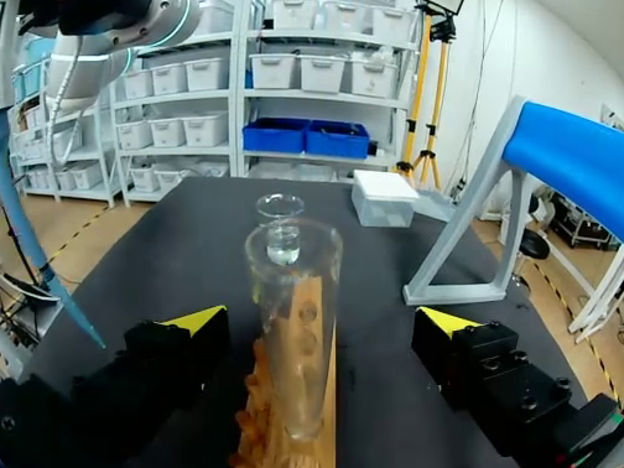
pixel (374, 114) behind the white box at (386, 196) (depth): 1.6 meters
pixel (118, 216) distance from lens: 1.9 meters
pixel (368, 95) z distance from camera: 1.5 meters
